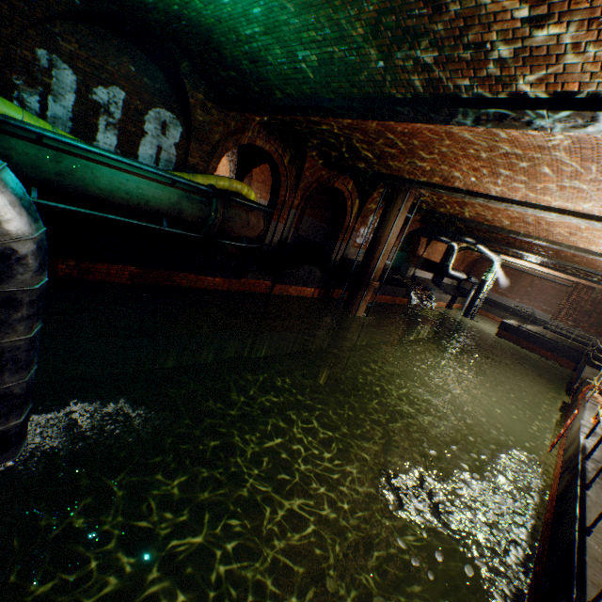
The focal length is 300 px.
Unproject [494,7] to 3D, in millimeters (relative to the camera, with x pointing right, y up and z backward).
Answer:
(1900, 2890, -2959)

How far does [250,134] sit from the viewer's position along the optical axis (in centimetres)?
1111

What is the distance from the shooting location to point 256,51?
5668 millimetres

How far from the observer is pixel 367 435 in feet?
41.8

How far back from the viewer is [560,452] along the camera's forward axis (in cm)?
753

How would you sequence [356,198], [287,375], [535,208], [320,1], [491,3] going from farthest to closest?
[356,198] > [287,375] > [535,208] > [320,1] > [491,3]

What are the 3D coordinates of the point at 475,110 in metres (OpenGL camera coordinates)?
(2.39, 2.61, -4.12)

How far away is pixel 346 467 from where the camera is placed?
10.5 metres

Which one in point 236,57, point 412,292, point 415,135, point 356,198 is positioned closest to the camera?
point 236,57

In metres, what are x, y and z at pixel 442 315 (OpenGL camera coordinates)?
(13.27, -1.37, -28.22)

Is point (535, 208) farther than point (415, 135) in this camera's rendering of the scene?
Yes

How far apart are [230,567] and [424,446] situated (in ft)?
32.2

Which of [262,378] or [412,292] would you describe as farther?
[412,292]

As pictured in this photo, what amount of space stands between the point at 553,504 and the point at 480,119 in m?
6.49

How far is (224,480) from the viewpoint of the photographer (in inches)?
328

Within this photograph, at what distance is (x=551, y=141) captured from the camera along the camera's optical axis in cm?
506

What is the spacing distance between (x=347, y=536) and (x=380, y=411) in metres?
7.40

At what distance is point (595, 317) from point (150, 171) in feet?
92.5

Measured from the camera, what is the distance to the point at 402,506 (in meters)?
9.50

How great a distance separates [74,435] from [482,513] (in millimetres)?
12393

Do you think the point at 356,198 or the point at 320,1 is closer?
the point at 320,1

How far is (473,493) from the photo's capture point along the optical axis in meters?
10.8

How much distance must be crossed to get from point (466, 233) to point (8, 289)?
65.5ft
